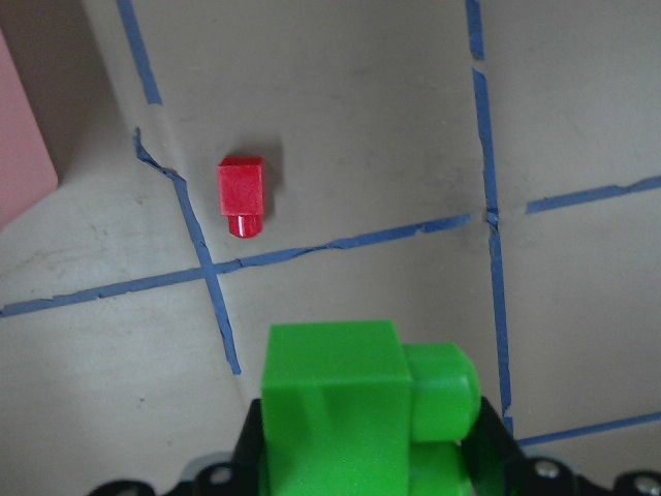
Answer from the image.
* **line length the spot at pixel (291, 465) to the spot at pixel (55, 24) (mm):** 345
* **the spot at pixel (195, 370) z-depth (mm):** 409
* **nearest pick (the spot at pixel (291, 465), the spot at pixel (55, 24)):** spot at pixel (291, 465)
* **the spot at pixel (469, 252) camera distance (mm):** 395
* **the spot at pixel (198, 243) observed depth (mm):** 379
